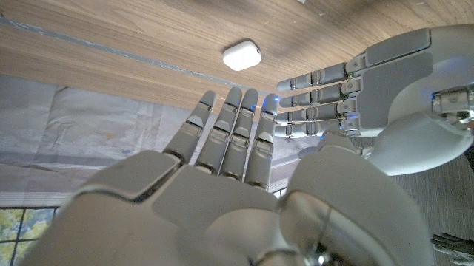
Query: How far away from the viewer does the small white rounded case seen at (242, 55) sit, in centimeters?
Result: About 25.3 centimeters
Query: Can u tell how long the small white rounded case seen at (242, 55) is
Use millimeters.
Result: About 61 millimeters
